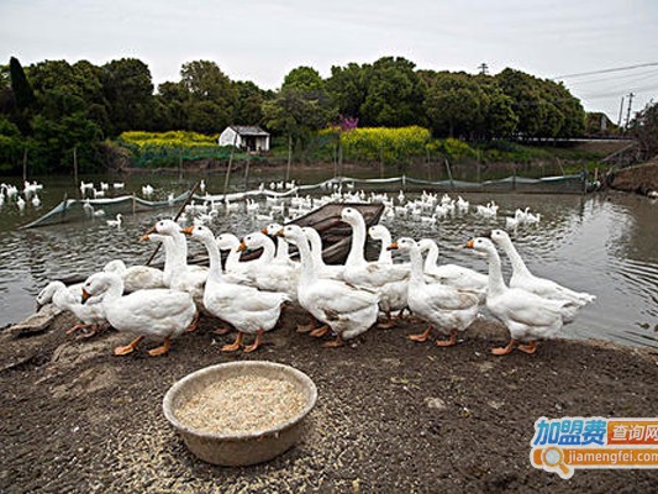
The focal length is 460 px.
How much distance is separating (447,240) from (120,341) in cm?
1062

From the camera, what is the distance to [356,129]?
1849 inches

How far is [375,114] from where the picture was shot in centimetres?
4967

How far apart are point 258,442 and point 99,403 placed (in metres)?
1.88

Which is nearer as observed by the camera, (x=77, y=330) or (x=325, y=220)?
(x=77, y=330)

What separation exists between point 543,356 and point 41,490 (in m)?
4.74

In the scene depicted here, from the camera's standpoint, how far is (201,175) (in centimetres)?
3657

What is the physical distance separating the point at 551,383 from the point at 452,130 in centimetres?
4826

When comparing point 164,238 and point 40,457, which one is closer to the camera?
point 40,457

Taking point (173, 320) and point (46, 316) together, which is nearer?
point (173, 320)

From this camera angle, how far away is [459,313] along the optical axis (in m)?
5.17

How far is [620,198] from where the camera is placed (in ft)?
82.2

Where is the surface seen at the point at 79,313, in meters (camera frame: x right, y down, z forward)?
(-3.05, 0.81, 5.67)

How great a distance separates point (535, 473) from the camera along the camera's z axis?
327cm

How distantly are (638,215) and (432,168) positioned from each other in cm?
2606

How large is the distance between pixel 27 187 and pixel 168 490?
974 inches

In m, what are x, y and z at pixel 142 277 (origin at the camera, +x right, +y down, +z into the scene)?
(-2.53, 0.41, 6.28)

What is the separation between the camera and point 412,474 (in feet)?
10.7

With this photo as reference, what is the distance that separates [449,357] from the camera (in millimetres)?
5035

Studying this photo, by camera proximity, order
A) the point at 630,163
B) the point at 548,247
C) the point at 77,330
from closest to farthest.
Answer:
the point at 77,330
the point at 548,247
the point at 630,163

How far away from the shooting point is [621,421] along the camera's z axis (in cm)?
382

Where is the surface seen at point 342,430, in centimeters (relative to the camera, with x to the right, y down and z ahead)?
(11, 147, 371)

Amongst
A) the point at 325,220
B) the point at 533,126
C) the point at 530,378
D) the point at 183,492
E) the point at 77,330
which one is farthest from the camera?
the point at 533,126
